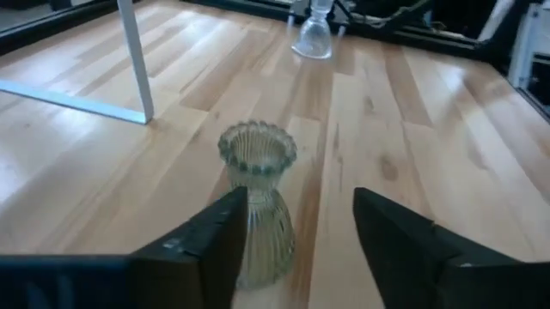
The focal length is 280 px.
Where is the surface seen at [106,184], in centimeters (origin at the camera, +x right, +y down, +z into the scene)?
(-13.6, 2.1, 22.1)

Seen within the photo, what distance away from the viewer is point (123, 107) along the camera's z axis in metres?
0.298

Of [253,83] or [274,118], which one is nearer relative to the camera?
[274,118]

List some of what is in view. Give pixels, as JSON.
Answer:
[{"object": "ribbed holder", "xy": [257, 206]}]

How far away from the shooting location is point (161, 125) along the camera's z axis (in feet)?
0.932

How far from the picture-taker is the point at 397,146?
309 mm

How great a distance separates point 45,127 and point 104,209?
12.7cm

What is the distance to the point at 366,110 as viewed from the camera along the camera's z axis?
0.361 metres

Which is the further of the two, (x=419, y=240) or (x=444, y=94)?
(x=444, y=94)

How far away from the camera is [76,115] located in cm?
27.9

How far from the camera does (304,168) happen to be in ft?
0.865

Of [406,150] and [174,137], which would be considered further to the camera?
[406,150]

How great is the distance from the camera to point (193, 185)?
231 mm

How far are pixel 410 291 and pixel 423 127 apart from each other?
32.1cm

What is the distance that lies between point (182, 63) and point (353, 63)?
0.275m

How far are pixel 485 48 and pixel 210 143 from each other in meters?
0.597

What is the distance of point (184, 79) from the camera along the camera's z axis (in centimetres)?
36.1

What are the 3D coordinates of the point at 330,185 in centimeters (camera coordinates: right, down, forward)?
(4.8, 2.5, 25.1)
